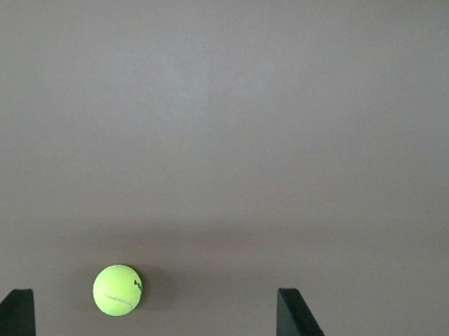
Tell me if the ball would slide into a 30 mm opening without touching the sides. Write 1 for yes and 0 for no.
0
Tell me how far into the scene the ball sits, measured from the camera. Use millimetres.
523 mm
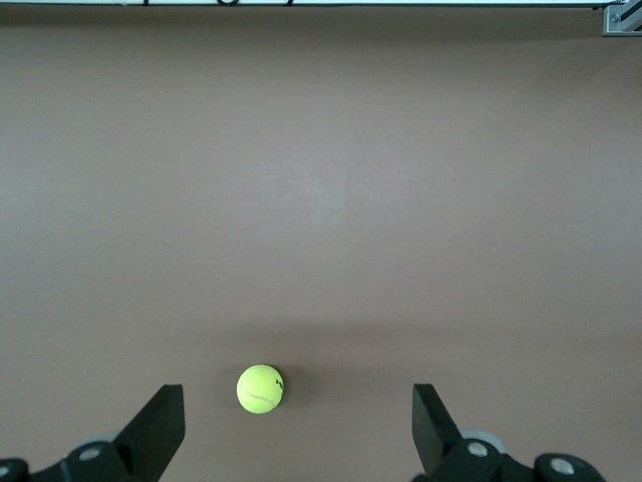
Tell me how far into the scene the ball sits, measured from the camera. Use millimetres.
525 mm
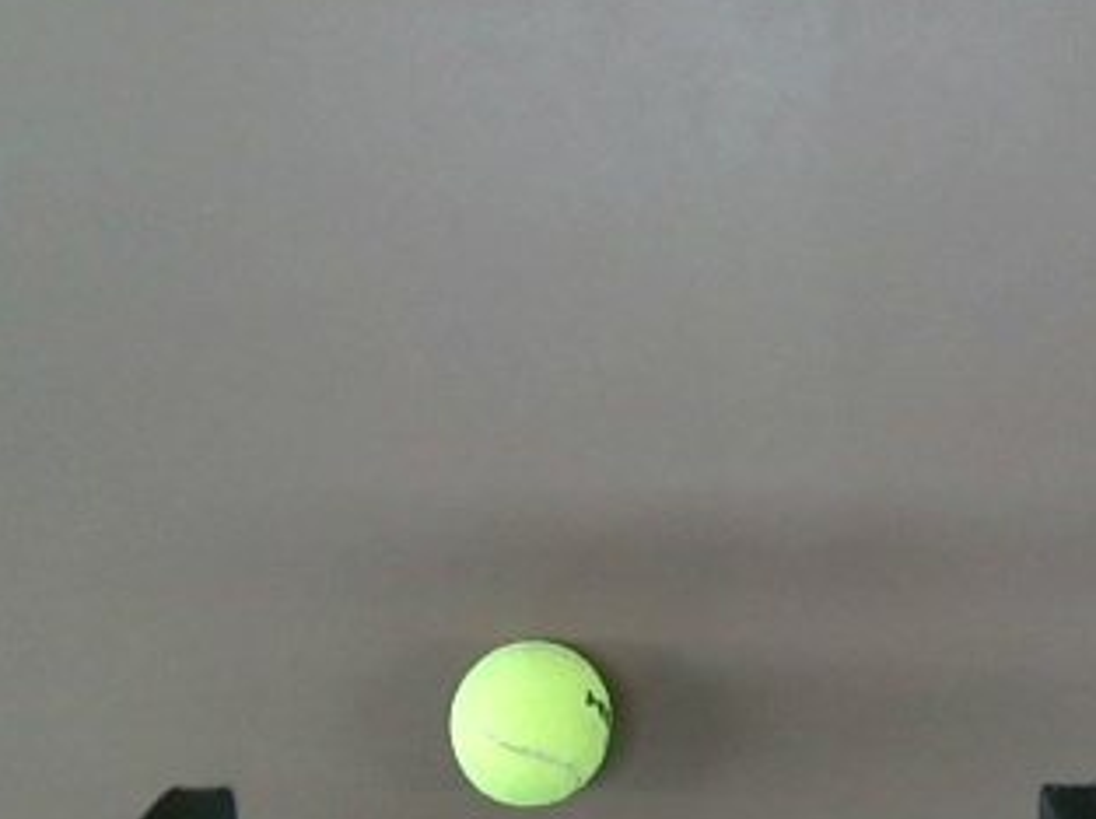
Tell me how far into the scene the ball sits, measured from the camera. Use millimetres.
526 mm
